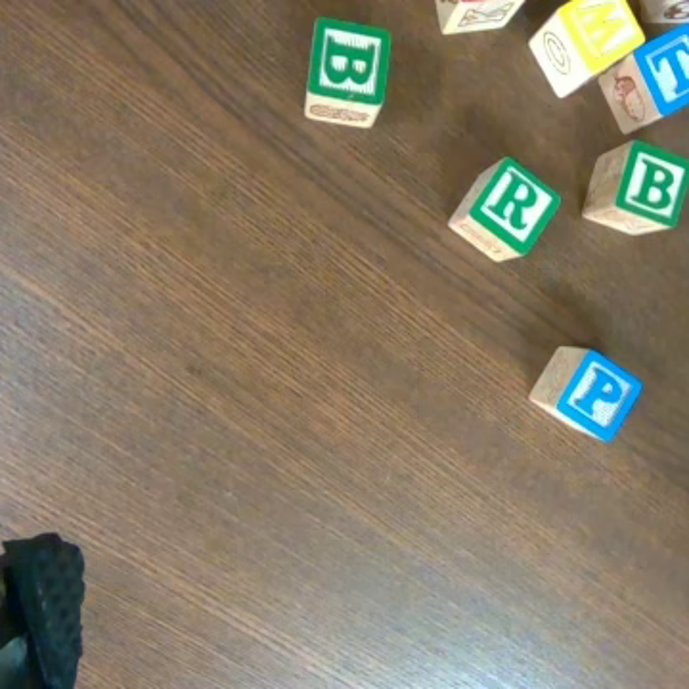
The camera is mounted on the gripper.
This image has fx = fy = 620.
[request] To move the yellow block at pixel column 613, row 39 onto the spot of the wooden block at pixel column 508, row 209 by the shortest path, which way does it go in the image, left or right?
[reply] Left
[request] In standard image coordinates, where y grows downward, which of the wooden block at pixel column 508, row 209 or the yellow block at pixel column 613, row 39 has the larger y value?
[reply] The wooden block
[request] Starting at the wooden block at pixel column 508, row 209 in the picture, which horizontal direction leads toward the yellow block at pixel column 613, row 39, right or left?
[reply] Right
